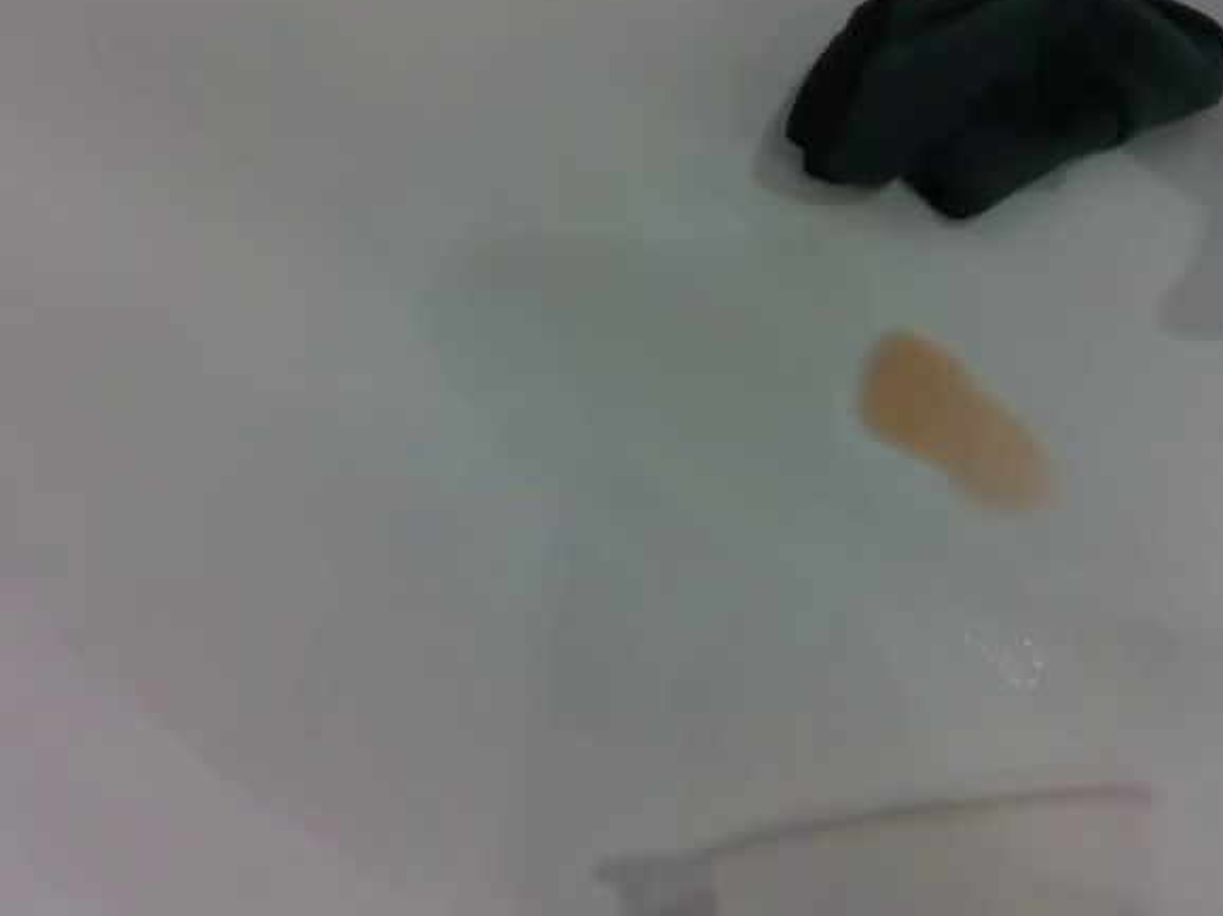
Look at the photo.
1. Quick one: depth of the stain? Give it in m. Answer in JSON.
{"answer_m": 0.296}
2. Please tell me how long the stain is. Give it in m. Answer in JSON.
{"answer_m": 0.049}
